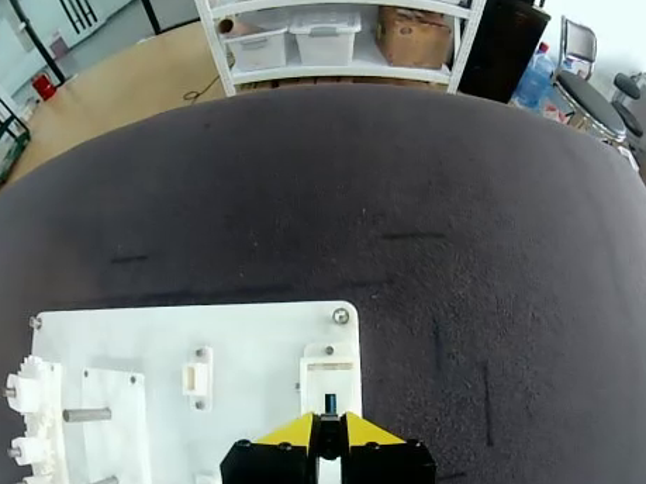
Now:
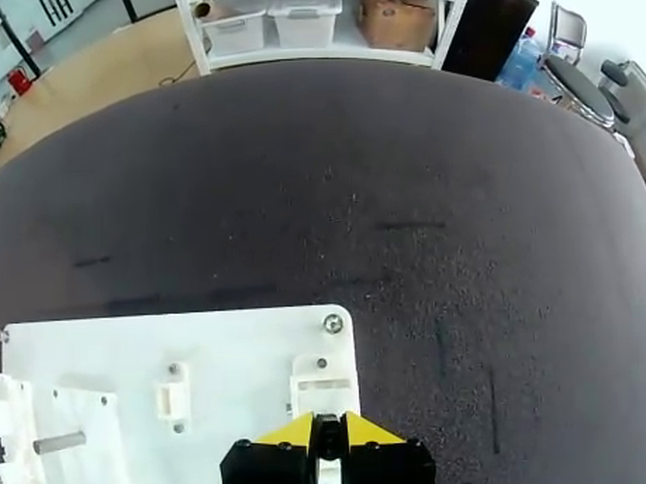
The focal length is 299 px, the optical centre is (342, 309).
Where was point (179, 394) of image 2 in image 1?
[203, 374]
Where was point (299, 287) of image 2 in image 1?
[313, 287]
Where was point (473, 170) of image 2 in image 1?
[473, 186]
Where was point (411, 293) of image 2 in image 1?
[412, 294]
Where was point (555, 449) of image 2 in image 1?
[550, 447]
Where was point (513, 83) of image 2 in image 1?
[528, 100]
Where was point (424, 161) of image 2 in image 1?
[428, 177]
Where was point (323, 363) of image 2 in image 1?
[330, 350]
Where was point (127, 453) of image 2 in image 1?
[148, 429]
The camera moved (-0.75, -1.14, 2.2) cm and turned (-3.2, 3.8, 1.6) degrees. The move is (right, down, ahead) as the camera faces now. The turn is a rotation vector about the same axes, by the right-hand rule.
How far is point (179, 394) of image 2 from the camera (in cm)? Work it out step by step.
Same point in image 1: (203, 374)
Lens distortion: too large to triangulate
Depth ~ 12.9 cm
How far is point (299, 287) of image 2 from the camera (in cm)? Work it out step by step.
Same point in image 1: (313, 287)
Lens distortion: small
Corrected for the turn = (313, 287) rotated by (3.2, -3.8, -1.6) degrees = (292, 271)
Shift in y = 271 - 287 = -16 px
Pixels from centre = 271 - 309 = -38 px
Depth = (focal length * move down - pixels from centre * move ahead) / shift = (299 * (-1.14) - (-38) * 2.2) / (-16) = (-340.86 - (-83.6)) / (-16) = -257.26 / (-16) = 16.1 cm
